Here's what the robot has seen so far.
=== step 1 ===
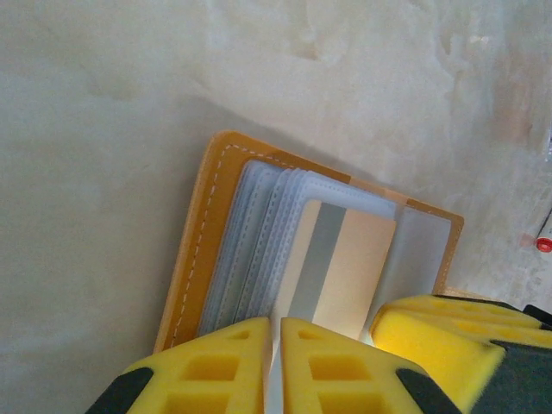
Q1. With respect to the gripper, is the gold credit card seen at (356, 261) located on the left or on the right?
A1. Right, as far as I can tell.

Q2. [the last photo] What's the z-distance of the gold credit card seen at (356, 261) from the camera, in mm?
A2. I'd say 111 mm.

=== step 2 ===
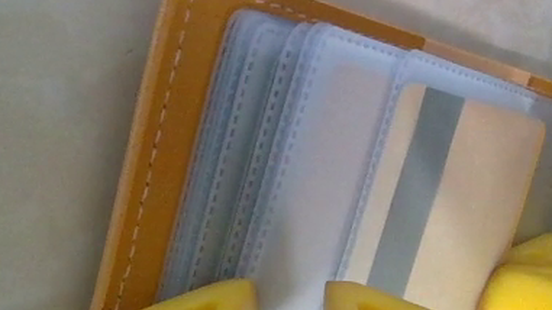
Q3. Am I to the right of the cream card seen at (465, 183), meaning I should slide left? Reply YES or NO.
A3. NO.

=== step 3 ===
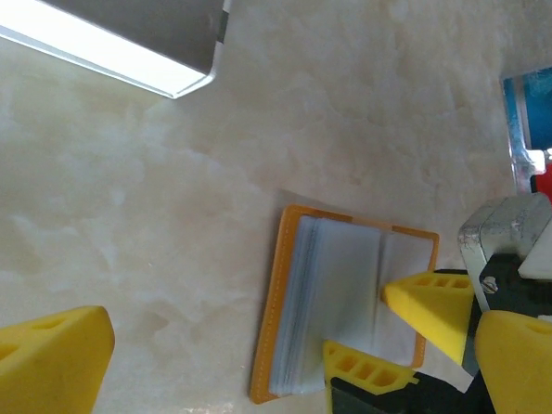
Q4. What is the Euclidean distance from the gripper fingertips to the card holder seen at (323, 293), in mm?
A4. The gap is 114 mm.

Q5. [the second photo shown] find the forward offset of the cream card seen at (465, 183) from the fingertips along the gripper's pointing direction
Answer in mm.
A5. Around 30 mm to go.

